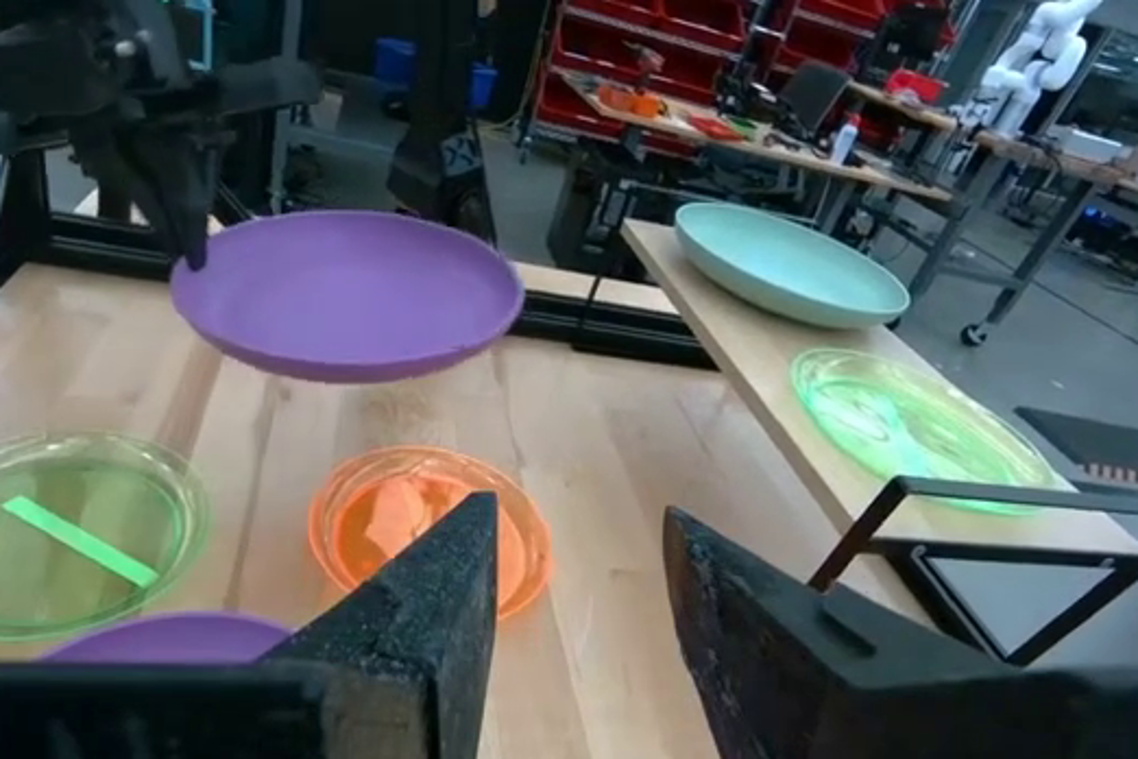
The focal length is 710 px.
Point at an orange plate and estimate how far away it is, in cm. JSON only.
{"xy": [395, 487], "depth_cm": 48.0}
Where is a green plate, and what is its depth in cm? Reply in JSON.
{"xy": [918, 432], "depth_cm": 41.4}
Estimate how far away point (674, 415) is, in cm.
65.8
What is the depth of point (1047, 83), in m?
2.836
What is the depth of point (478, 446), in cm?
54.7
